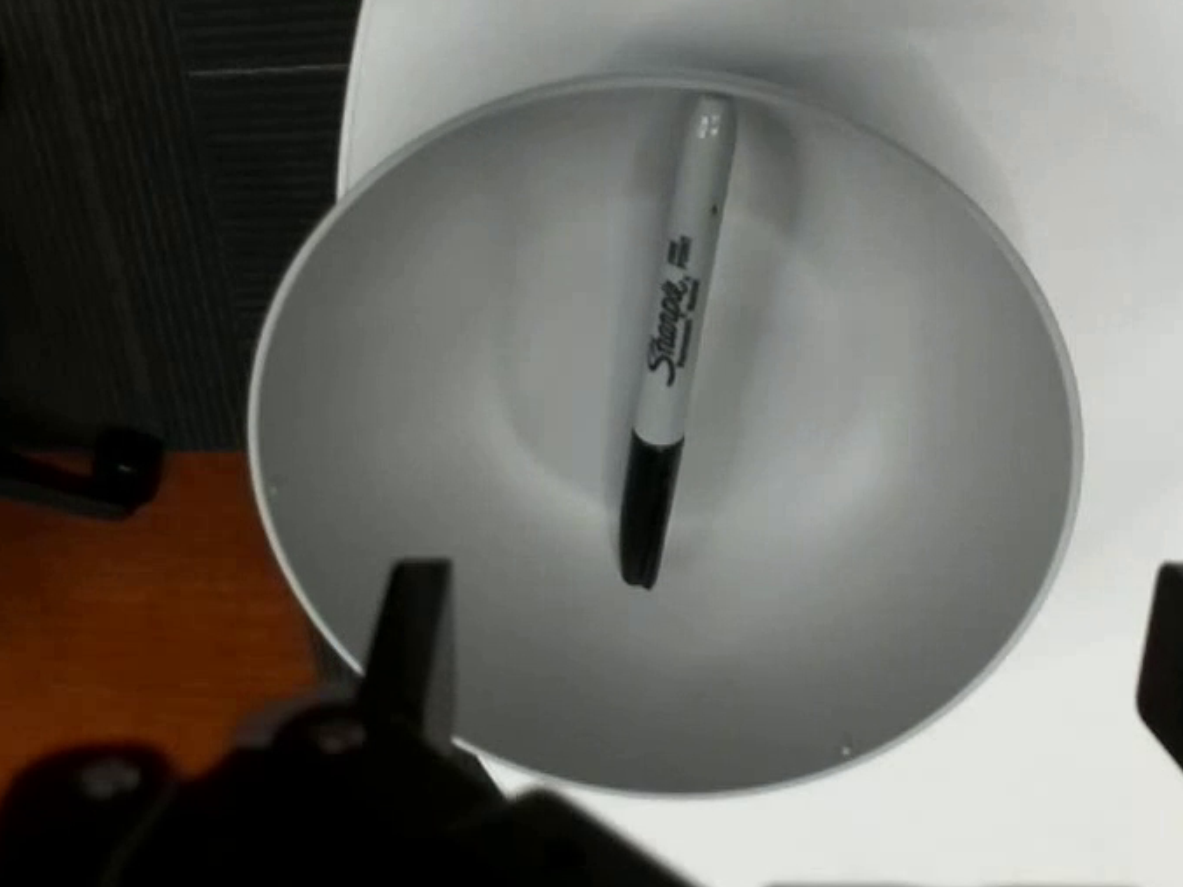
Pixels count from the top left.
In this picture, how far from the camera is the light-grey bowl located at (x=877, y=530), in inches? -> 13.0 inches
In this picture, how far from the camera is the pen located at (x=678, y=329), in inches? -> 11.7 inches
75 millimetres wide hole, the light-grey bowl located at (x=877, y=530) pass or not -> no
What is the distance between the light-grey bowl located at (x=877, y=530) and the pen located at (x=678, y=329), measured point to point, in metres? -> 0.079 metres
